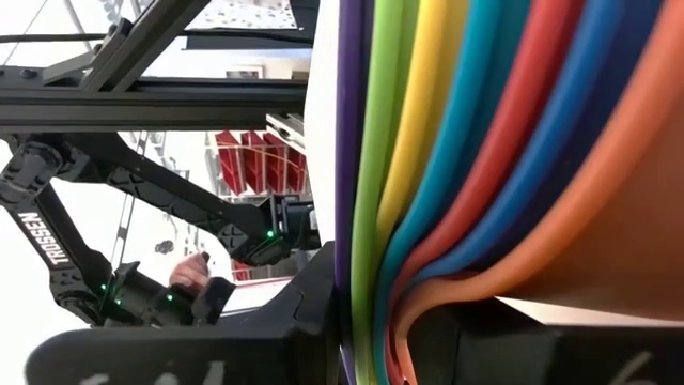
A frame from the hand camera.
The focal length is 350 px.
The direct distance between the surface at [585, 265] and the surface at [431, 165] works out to 35 millimetres.
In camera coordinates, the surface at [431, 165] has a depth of 60 millimetres.
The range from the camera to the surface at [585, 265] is 64 millimetres.
